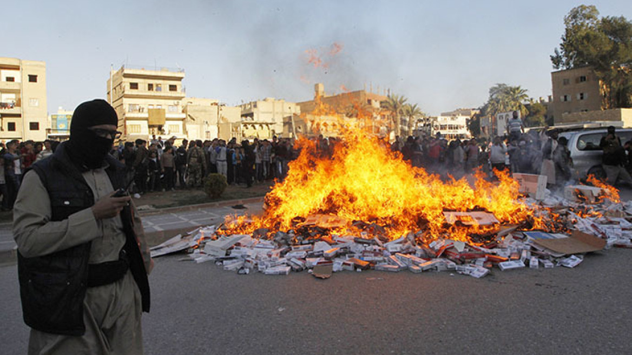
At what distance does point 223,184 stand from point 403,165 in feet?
17.2

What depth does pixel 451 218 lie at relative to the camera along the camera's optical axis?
664 cm

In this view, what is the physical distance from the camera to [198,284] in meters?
5.09

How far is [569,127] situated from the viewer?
16.5 meters

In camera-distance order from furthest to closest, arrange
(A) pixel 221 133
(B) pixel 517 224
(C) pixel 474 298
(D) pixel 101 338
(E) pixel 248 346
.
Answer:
(A) pixel 221 133
(B) pixel 517 224
(C) pixel 474 298
(E) pixel 248 346
(D) pixel 101 338

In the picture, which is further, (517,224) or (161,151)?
(161,151)

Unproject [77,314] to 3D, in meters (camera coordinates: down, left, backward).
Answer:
(0.65, 1.14, -1.89)

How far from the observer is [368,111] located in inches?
494

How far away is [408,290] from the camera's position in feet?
15.1

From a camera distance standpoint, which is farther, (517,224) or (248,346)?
(517,224)

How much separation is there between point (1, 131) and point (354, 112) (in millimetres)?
53760

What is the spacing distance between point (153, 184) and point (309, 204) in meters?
7.58

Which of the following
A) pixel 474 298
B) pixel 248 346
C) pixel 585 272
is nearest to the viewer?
pixel 248 346

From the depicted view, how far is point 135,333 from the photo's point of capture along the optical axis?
2236mm

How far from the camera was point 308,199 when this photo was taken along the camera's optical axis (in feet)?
26.3

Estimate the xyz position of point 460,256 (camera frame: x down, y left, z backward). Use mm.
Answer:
(1116, -2030, -5598)

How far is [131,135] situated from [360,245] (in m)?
49.1

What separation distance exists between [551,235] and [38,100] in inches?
2348

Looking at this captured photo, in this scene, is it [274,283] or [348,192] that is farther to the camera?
[348,192]

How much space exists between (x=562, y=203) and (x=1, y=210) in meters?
13.4

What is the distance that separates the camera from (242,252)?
20.1ft

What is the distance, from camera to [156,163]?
13.1 meters

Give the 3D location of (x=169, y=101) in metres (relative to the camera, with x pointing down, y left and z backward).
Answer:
(-11.10, 21.45, -58.06)
